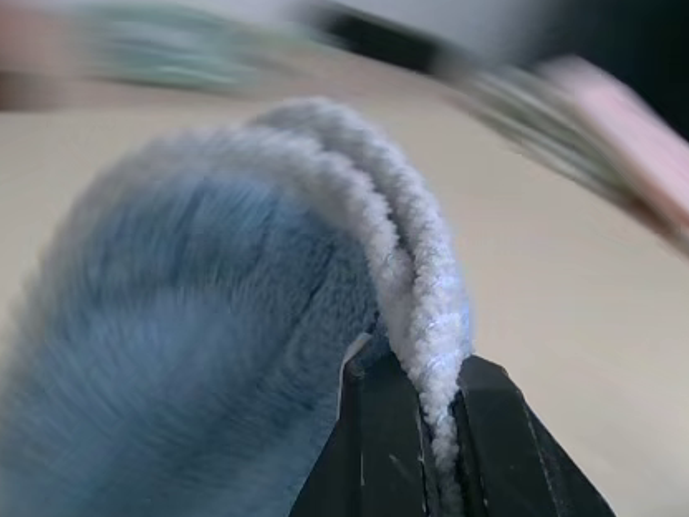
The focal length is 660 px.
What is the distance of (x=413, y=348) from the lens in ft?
0.250

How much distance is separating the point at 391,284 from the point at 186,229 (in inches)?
1.73

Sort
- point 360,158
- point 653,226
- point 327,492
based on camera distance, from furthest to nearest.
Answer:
1. point 653,226
2. point 360,158
3. point 327,492

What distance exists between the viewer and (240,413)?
0.371ft

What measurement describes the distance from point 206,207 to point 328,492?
2.35 inches

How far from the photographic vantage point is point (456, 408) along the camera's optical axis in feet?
0.238

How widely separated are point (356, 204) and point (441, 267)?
0.018m

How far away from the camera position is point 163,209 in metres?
0.111

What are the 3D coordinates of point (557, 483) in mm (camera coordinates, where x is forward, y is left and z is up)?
(64, -22, -23)

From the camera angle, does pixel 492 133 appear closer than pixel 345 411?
No

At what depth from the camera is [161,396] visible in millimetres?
117

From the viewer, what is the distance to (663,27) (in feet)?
2.831

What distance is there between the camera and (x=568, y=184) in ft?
2.139

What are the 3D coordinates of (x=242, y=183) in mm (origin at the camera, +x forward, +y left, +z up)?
(107, 16, 12)

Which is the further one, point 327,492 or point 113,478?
point 113,478

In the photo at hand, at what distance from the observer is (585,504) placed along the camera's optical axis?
63 mm

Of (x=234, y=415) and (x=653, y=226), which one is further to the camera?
(x=653, y=226)

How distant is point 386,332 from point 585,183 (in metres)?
0.627

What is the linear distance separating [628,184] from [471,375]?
2.020 feet

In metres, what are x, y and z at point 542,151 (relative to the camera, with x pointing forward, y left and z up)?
(0.682, -0.204, 0.110)

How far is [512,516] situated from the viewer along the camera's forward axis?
0.198 ft

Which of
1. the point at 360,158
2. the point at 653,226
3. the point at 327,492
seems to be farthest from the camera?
the point at 653,226

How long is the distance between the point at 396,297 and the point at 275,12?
0.841m
